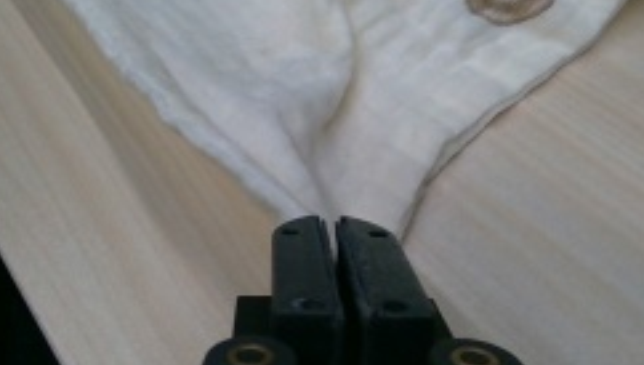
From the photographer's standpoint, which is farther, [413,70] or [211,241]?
[413,70]

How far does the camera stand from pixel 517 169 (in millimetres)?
145

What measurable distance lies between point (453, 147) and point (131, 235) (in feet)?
0.278

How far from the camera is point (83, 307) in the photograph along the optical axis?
13.8cm

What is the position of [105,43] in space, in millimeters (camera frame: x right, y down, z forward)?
(-68, -43, 179)

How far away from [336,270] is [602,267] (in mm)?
72

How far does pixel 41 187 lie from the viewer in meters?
0.159

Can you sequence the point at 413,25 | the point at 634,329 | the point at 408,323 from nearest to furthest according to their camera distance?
the point at 408,323 → the point at 634,329 → the point at 413,25

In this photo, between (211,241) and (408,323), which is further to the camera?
(211,241)

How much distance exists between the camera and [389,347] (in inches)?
2.84

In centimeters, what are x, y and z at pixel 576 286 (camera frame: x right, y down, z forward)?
(5.6, 2.3, 13.2)

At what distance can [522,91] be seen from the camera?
0.506 feet

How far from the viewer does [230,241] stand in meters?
0.138

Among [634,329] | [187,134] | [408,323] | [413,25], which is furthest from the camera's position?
[413,25]

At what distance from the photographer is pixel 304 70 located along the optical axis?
165 millimetres

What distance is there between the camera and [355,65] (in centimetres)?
17.0

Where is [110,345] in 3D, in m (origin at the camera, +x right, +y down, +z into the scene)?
(-0.051, 0.039, 0.132)

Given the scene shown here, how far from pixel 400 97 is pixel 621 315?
7.5 cm

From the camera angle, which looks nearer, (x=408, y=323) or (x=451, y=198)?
(x=408, y=323)

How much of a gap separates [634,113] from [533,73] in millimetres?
27

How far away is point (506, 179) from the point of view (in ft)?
0.472

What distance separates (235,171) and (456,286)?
0.058 metres

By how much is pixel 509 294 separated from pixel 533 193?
2.7 cm
